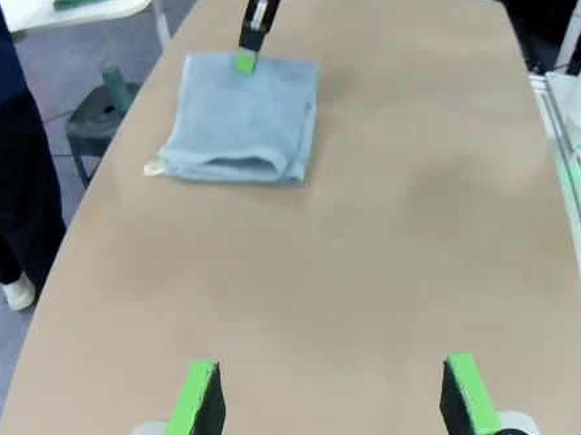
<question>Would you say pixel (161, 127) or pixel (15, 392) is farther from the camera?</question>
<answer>Pixel (161, 127).</answer>
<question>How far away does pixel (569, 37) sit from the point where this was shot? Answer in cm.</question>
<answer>173.6 cm.</answer>
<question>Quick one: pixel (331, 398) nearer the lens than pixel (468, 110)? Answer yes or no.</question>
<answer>Yes.</answer>
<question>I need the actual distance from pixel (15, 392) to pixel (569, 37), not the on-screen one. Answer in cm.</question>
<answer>222.7 cm.</answer>
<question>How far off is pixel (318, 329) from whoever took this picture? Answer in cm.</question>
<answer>44.6 cm.</answer>
